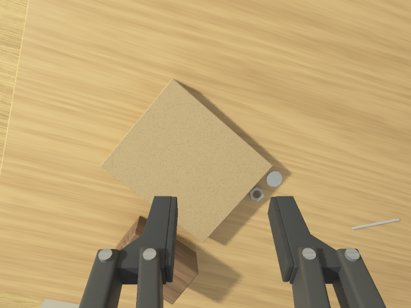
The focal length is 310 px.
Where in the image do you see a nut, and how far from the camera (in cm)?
[258, 195], 38.0 cm

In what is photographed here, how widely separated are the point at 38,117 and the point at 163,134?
14.0 cm

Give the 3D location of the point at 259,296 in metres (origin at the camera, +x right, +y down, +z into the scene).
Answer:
(0.074, 0.193, 0.416)

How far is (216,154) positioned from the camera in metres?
0.343

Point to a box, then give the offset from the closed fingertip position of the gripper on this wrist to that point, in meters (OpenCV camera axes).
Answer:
(187, 160), offset (-0.028, -0.015, 0.207)

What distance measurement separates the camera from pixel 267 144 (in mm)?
371

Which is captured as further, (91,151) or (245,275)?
(245,275)

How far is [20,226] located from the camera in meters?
0.364

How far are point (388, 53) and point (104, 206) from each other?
1.257 ft

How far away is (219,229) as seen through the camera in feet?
1.277

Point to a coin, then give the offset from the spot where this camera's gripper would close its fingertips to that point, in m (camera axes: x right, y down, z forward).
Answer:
[274,178], offset (0.077, 0.008, 0.244)

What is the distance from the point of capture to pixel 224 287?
1.339ft

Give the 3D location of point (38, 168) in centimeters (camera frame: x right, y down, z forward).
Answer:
(-19.1, 1.7, 35.2)

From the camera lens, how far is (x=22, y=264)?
14.75 inches

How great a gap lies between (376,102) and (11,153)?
432 mm

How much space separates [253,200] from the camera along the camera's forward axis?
1.263 feet

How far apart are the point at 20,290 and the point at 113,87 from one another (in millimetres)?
280

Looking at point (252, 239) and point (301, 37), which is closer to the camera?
point (301, 37)

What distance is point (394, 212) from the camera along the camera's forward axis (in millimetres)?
408

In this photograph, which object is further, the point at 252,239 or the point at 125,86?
the point at 252,239
